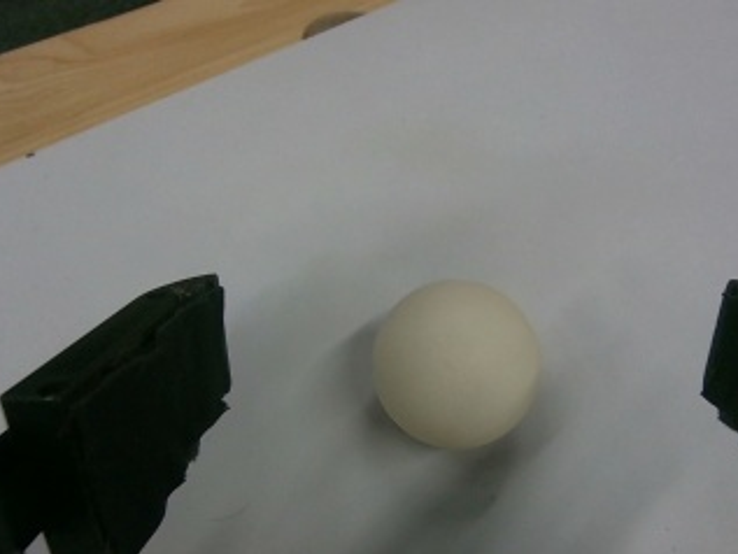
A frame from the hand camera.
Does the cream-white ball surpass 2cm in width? yes
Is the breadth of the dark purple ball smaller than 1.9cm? I can't find the dark purple ball in this picture.
